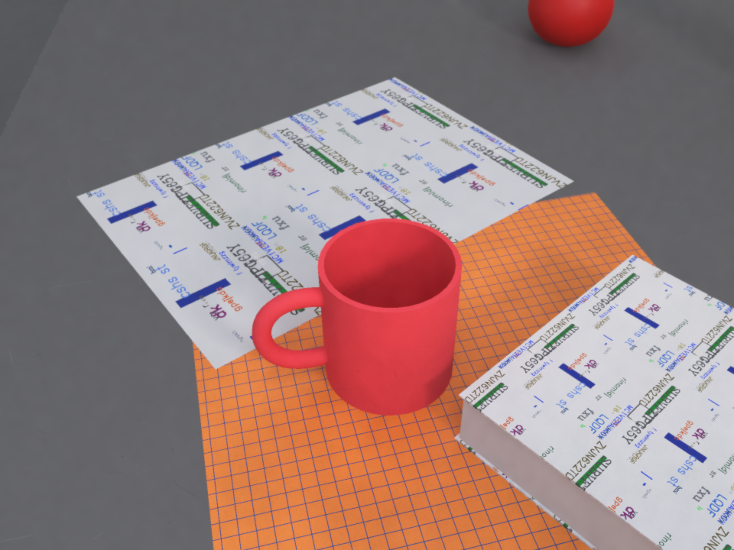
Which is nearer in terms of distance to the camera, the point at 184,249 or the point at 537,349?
the point at 537,349

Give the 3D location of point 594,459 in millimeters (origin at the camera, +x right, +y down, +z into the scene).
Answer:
(100, 81, 330)

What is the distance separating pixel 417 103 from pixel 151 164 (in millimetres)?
227

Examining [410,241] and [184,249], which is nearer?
[410,241]

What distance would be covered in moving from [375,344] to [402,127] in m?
0.296

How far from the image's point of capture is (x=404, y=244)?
1.318ft

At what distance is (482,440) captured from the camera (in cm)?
36.5

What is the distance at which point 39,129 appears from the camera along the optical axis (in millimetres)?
617

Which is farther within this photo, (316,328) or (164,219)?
(164,219)

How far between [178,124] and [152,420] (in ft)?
1.004

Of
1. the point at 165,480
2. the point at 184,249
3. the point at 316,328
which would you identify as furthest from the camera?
the point at 184,249

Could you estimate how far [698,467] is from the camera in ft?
1.069

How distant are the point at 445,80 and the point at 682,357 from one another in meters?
0.377

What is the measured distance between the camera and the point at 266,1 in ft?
2.670

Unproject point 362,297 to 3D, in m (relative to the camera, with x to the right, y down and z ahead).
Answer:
(-0.002, 0.013, 0.425)

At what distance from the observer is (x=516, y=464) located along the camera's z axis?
0.352m

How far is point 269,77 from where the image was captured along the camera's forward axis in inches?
26.78

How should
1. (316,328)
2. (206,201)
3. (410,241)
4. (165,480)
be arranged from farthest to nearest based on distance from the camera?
(206,201) → (316,328) → (410,241) → (165,480)

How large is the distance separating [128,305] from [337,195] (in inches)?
6.62

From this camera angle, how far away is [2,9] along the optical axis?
3.069 meters

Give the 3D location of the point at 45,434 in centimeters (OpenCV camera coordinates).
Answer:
(-16.6, 8.3, 38.7)

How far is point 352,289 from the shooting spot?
41.6 centimetres

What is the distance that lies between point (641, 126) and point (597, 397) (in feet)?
1.080
